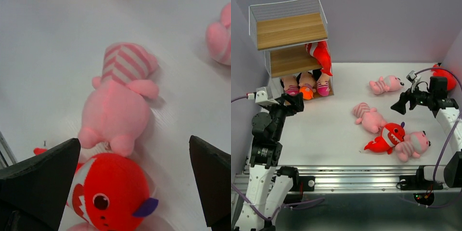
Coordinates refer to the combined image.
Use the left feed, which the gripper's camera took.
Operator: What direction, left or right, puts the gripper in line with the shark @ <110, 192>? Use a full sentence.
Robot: Relative to the end effector, the shark @ <110, 192> falls on the left.
